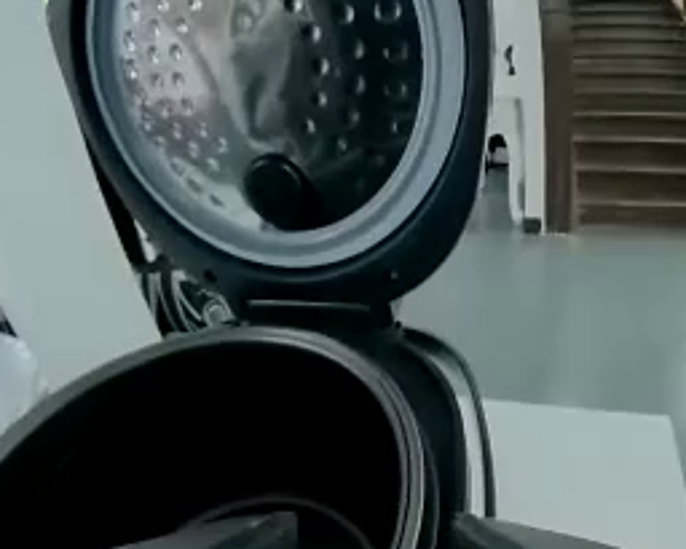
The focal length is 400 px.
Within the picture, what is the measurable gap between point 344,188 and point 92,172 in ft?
2.74

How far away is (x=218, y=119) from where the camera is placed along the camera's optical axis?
0.23 metres

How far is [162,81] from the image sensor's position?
0.23 meters

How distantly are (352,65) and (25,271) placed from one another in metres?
0.82

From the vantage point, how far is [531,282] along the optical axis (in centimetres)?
179.3

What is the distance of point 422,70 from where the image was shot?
0.555 ft

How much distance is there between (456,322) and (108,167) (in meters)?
1.59

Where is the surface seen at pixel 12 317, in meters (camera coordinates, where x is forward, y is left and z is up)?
(0.785, 0.759, -0.079)

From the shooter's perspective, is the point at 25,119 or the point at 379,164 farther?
the point at 25,119

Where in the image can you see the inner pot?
(191,459)

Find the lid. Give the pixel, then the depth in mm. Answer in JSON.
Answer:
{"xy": [269, 44], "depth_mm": 191}

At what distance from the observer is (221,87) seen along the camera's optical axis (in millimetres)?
216

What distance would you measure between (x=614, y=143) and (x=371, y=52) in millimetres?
2678

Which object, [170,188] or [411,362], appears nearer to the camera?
[411,362]

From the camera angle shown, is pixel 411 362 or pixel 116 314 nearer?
pixel 411 362

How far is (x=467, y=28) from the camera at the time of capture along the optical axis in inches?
5.57

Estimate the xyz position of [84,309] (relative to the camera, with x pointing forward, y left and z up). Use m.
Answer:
(0.811, 0.571, -0.066)

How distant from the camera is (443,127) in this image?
17.2 cm

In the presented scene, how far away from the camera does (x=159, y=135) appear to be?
25.0cm
